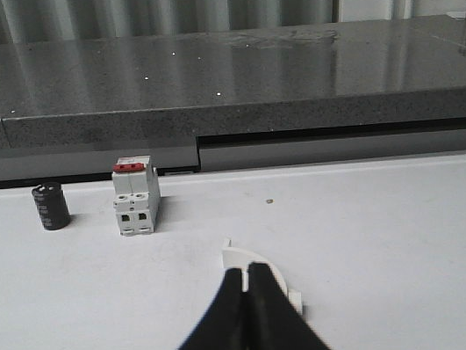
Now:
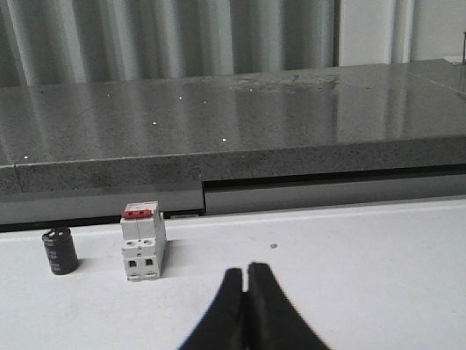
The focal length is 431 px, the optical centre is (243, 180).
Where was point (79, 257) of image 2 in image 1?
[71, 212]
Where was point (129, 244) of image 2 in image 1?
[121, 198]
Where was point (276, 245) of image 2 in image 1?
[271, 201]
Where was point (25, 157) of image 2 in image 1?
[12, 112]
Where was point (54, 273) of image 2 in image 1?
[46, 228]
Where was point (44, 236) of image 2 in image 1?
[34, 190]
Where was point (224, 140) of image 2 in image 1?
[218, 94]
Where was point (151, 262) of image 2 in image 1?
[144, 216]
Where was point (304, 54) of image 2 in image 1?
[302, 10]
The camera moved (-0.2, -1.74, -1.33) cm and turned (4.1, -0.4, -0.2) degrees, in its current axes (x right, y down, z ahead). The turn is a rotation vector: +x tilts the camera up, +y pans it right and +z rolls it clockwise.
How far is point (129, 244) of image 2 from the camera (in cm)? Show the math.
Match in image 1: (121, 198)
Lens distortion: small
With the camera's turn undone = (121, 198) rotated by (-4.1, 0.4, 0.2) degrees = (123, 229)
Shift in y = 229 - 244 = -15 px
Pixels from centre = 229 - 180 = 49 px
Depth = (focal length * move down - pixels from centre * move ahead) / shift = (431 * (-1.74) - 49 * (-1.33)) / (-15) = (-749.94 - (-65.17)) / (-15) = -684.77 / (-15) = 45.7 cm
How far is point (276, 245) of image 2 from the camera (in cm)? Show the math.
Match in image 1: (271, 201)
Lens distortion: small
With the camera's turn undone = (271, 201) rotated by (-4.1, 0.4, 0.2) degrees = (274, 232)
Shift in y = 232 - 245 = -13 px
Pixels from centre = 232 - 180 = 52 px
Depth = (focal length * move down - pixels from centre * move ahead) / shift = (431 * (-1.74) - 52 * (-1.33)) / (-13) = (-749.94 - (-69.16)) / (-13) = -680.78 / (-13) = 52.4 cm
